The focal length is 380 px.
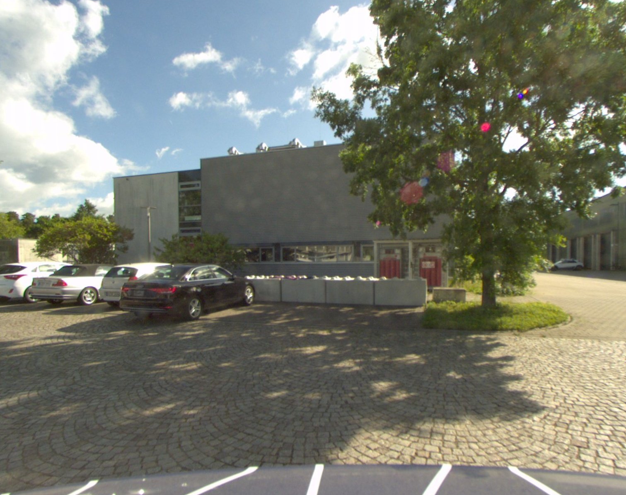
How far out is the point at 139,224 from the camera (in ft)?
95.8

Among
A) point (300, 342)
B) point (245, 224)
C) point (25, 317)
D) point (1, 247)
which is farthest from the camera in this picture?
point (1, 247)

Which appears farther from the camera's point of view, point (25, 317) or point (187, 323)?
point (25, 317)

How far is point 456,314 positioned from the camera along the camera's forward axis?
1011cm

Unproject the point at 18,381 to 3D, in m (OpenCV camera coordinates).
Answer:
(-4.33, 1.98, 5.50)

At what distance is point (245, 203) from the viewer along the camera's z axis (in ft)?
85.9

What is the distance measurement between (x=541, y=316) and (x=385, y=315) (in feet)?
13.0

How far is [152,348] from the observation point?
734 cm

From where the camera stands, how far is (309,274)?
24473 mm

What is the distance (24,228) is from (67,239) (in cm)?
6547

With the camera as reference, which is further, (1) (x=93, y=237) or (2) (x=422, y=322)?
(1) (x=93, y=237)

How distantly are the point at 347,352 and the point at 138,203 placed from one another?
88.5 ft

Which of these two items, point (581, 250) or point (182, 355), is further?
point (581, 250)

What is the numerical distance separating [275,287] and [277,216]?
12660 millimetres

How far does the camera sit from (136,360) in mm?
6508

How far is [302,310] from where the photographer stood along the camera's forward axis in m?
11.9

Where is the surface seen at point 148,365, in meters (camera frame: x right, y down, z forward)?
(-2.72, 1.96, 6.16)

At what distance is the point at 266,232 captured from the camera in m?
25.5

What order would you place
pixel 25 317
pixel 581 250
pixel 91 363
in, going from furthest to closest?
pixel 581 250 → pixel 25 317 → pixel 91 363

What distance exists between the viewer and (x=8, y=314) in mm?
11858

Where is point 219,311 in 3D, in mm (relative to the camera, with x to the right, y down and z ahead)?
(-2669, 1844, 10789)

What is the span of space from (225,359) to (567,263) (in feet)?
195

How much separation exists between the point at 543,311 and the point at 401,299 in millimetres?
3852
